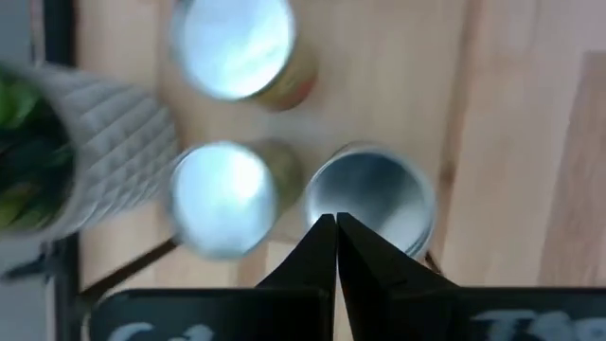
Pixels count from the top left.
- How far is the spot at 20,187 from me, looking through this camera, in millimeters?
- 187mm.
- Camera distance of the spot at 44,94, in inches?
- 7.7in.
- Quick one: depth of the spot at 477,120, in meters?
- 0.279m.
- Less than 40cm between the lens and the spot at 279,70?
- Yep.
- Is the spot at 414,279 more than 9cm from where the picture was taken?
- Nope.
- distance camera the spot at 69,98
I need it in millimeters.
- 207mm.
